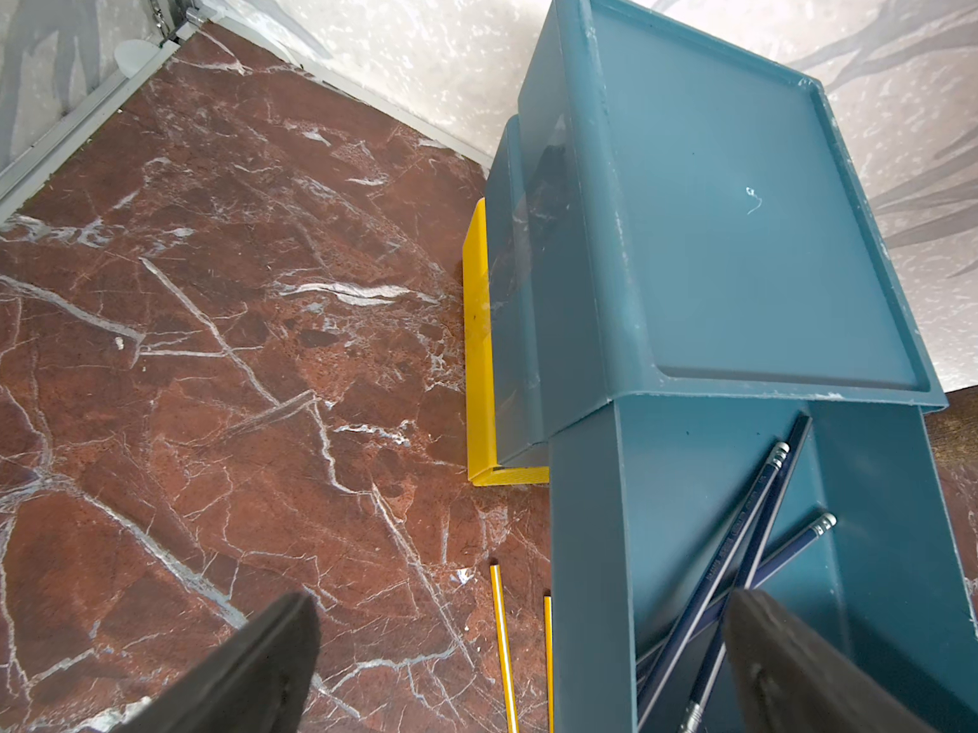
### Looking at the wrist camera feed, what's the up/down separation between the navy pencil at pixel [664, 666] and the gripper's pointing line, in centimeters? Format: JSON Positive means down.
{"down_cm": 10.3}

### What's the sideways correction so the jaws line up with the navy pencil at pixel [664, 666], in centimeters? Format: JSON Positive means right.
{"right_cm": 6.3}

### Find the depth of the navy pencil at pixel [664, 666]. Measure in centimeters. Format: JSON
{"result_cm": 18.6}

